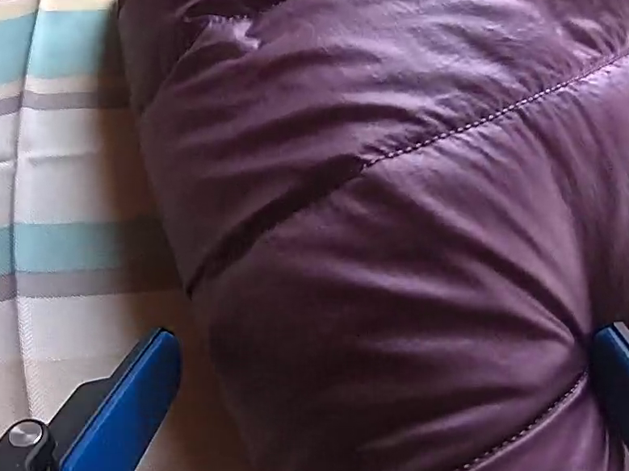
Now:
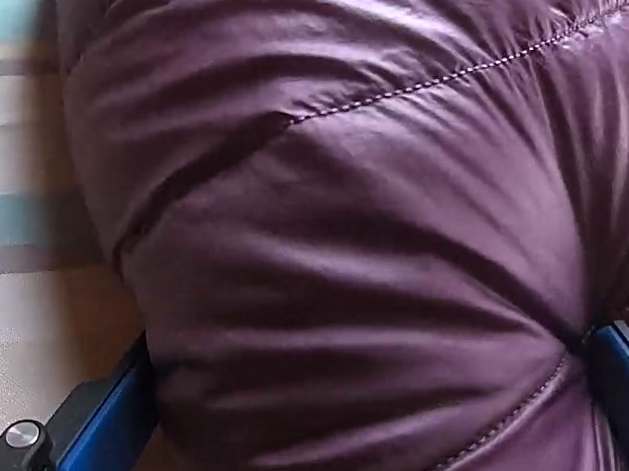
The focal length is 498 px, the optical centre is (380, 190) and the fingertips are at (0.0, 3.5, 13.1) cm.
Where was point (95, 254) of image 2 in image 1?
[173, 278]
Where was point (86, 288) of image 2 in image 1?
[160, 308]
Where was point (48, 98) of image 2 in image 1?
[118, 131]
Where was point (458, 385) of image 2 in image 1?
[502, 384]
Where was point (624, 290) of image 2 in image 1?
out of view
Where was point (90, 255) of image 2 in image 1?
[169, 279]
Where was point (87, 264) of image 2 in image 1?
[164, 288]
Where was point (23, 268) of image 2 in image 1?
[101, 290]
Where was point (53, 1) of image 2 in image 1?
[117, 36]
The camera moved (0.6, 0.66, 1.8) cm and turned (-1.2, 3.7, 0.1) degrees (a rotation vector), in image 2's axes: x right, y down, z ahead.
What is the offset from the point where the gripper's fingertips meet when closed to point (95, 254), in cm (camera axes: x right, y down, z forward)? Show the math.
Match in image 1: (173, 278)
Lens distortion: too large to triangulate
Estimated depth ≈ 13.1 cm
Right of the camera ≈ -8.6 cm
Down from the camera ≈ 1.9 cm
From the fingertips = (right, down, depth) − fingertips = (-8.6, 1.9, 13.1) − (0.0, 3.5, 13.1) = (-8.6, -1.6, 0.0) cm
Between the fingers? no
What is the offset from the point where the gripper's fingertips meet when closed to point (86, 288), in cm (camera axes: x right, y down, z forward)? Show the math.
Match in image 1: (160, 308)
Lens distortion: too large to triangulate
Estimated depth ≈ 12.5 cm
Right of the camera ≈ -8.6 cm
Down from the camera ≈ 2.9 cm
From the fingertips = (right, down, depth) − fingertips = (-8.6, 2.9, 12.5) − (0.0, 3.5, 13.1) = (-8.6, -0.6, -0.6) cm
Between the fingers? no
